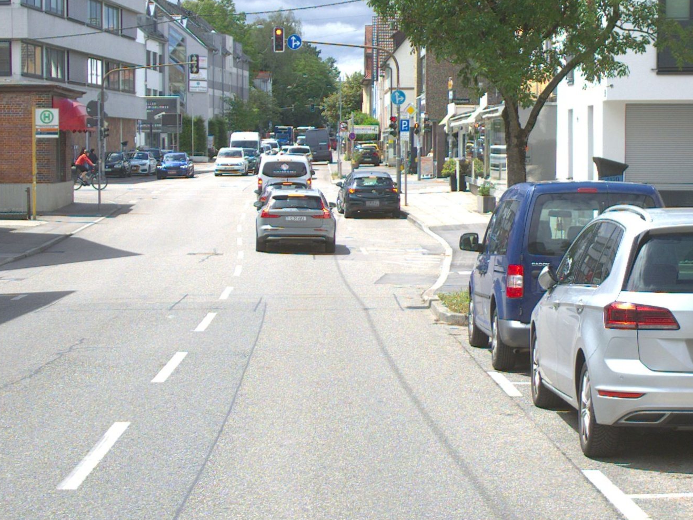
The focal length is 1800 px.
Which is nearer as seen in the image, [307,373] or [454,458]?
[454,458]

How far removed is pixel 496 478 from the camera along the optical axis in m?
10.7

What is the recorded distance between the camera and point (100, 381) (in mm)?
15681

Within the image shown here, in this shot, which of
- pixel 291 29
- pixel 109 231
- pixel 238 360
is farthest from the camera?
pixel 291 29

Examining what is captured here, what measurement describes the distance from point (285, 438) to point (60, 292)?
17489 mm

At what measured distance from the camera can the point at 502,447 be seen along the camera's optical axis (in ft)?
39.5

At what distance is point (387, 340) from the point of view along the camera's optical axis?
20476 mm

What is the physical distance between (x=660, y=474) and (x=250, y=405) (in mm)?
4246

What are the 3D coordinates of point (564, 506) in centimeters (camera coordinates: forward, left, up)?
(993, -120, -135)

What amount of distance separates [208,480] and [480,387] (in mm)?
5498

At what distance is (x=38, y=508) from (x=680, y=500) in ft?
11.5

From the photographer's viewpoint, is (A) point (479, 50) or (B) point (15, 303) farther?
(B) point (15, 303)

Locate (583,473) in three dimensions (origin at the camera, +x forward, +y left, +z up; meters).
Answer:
(11.01, -1.45, -1.29)

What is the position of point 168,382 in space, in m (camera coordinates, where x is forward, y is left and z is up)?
(15.91, 1.57, -1.08)

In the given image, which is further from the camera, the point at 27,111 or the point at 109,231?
the point at 27,111

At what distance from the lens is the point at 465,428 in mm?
13119

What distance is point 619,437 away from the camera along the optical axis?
11183 mm

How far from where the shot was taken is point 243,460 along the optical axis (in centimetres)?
1128

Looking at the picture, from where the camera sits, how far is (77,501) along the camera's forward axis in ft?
31.7

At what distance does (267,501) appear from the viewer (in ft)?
32.5

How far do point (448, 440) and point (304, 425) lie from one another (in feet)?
3.92

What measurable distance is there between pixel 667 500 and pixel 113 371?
7.91 metres

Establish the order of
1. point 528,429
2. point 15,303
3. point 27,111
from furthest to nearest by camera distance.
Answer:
1. point 27,111
2. point 15,303
3. point 528,429
